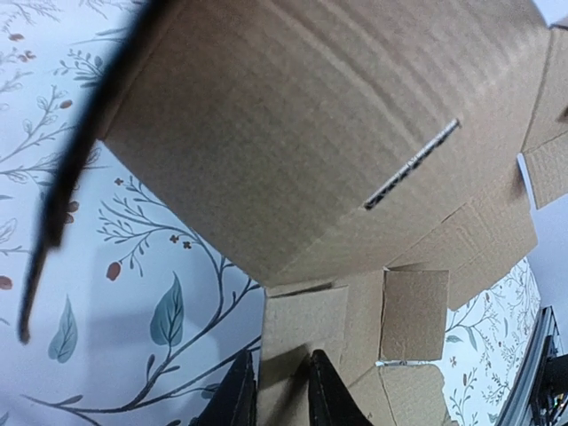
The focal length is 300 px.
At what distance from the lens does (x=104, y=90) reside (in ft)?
0.483

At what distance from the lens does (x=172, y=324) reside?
11.5cm

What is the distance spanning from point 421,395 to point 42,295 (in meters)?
0.215

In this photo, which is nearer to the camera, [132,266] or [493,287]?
[132,266]

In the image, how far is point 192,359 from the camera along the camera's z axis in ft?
0.366

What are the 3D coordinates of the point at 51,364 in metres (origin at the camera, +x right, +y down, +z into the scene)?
(-0.087, 0.059, 0.081)

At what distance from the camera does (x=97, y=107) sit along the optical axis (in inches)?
5.51

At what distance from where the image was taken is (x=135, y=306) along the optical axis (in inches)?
4.33

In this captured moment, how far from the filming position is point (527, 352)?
0.950 ft

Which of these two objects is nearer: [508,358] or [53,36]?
[53,36]

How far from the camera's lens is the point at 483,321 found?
0.813 feet

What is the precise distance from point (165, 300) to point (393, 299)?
0.122 metres

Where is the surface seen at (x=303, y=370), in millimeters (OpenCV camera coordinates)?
(8, 55, 91)

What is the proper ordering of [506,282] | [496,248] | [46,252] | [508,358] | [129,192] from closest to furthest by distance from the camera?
[46,252] < [129,192] < [496,248] < [508,358] < [506,282]

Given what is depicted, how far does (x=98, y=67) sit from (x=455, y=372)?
1.116 ft

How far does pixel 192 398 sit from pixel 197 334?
0.092 ft

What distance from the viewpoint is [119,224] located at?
0.400ft
